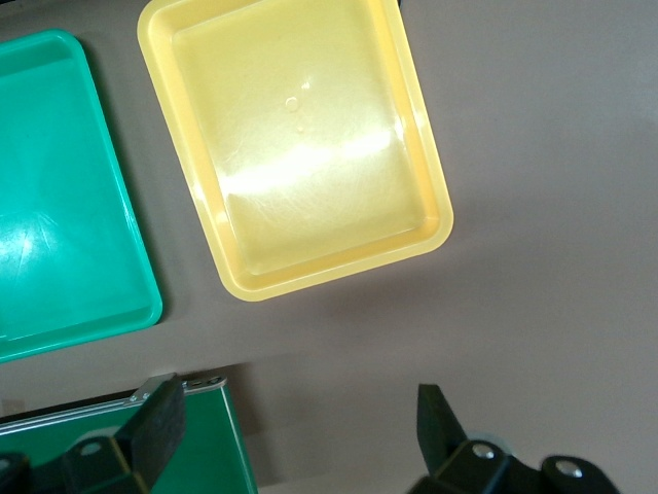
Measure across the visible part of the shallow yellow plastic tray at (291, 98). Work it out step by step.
Actual size ≈ 26.3 cm
Opposite edges: (179, 158), (419, 89)
Size in pixels = √((419 - 179)² + (158 - 89)²) = 250 px
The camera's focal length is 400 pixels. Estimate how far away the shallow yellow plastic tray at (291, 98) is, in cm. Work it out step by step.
Depth = focal length × actual size / size in pixels = 400 × 26.3 / 250 = 42.1 cm
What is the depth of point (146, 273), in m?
0.454
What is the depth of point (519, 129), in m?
0.437
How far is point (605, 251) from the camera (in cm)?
45.4
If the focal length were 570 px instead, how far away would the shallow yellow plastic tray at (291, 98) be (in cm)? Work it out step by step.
Depth = focal length × actual size / size in pixels = 570 × 26.3 / 250 = 60.0 cm
